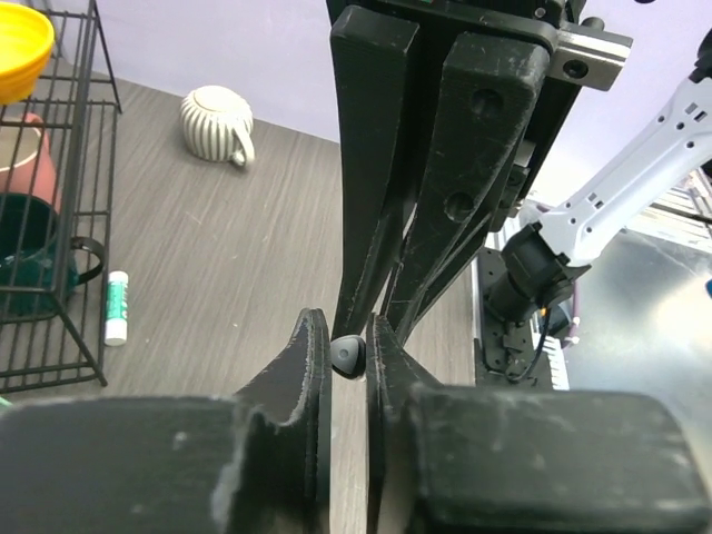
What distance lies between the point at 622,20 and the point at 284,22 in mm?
471

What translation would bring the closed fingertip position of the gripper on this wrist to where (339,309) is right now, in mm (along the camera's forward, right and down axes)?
(14, -3, -3)

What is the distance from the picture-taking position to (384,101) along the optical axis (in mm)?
118

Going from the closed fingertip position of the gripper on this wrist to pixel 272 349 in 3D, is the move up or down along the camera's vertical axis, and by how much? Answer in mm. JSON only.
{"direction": "down", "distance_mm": 71}

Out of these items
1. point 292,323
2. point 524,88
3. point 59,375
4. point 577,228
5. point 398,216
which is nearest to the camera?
point 524,88

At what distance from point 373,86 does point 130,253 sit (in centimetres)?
47.7

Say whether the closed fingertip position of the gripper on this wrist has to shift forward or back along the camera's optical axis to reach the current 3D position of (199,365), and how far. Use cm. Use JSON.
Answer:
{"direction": "forward", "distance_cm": 30.4}

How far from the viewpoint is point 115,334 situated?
1.415 feet

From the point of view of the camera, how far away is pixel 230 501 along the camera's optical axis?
40 mm

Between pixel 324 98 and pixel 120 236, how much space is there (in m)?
0.39

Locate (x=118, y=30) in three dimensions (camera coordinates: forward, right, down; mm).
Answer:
(671, -371, -371)

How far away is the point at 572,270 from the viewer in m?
0.47

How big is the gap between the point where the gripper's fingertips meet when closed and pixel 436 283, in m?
0.05

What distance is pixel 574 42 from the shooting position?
0.347 feet

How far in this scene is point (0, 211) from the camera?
35.8cm

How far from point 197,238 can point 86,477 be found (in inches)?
21.53

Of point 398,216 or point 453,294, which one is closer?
point 398,216

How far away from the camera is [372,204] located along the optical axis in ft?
0.46

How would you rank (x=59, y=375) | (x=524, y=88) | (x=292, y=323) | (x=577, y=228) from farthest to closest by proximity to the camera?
(x=292, y=323), (x=577, y=228), (x=59, y=375), (x=524, y=88)

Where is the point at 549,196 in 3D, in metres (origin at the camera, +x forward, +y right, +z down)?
(0.782, 0.346, -0.131)

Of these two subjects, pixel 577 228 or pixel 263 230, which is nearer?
pixel 577 228

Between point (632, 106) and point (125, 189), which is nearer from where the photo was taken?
point (125, 189)

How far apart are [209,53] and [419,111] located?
675mm

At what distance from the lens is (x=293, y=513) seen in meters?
0.07

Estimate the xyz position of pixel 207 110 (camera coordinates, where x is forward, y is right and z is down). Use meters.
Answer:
(0.576, -0.198, -0.210)

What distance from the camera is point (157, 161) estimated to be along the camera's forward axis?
0.60m

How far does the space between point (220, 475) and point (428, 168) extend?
10.4cm
